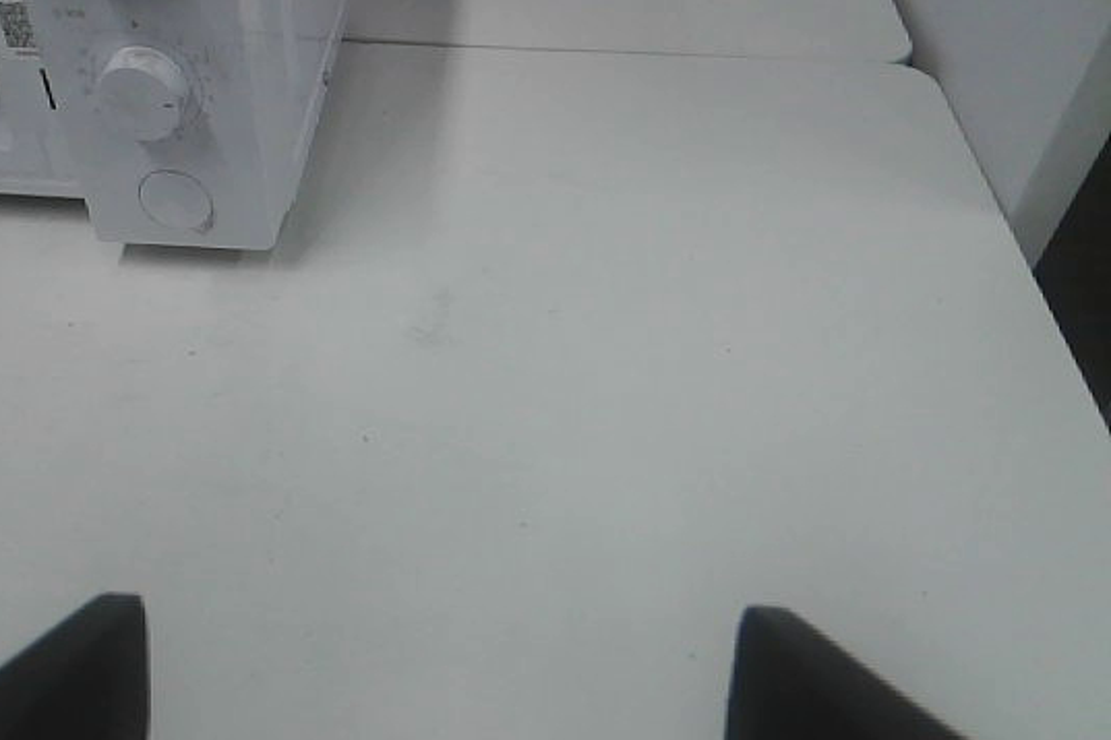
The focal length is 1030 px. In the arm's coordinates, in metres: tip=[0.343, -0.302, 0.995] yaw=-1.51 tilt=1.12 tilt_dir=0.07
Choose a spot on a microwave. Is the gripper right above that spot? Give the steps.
Microwave: pixel (147, 81)
Going straight down, the gripper lands: below the picture
Gap right in the picture ≈ -0.123 m
Gap up in the picture ≈ 0.343 m
Picture right, in the arm's axes = (cos(yaw), sin(yaw)) = (cos(-1.51), sin(-1.51)) = (0.061, -0.998)
Picture up, in the arm's axes = (-sin(yaw), cos(yaw)) = (0.998, 0.061)
Move = gap right * picture right + gap up * picture up = -0.123 * (0.061, -0.998) + 0.343 * (0.998, 0.061) = (0.335, 0.144) m
Goal = tip + move = (0.343, -0.302) + (0.335, 0.144) = (0.678, -0.158) m
Length of the move = sqrt(0.335^2 + 0.144^2) = 0.365 m
Lined up (within 0.02 m)? 0.365 >= 0.02, so no
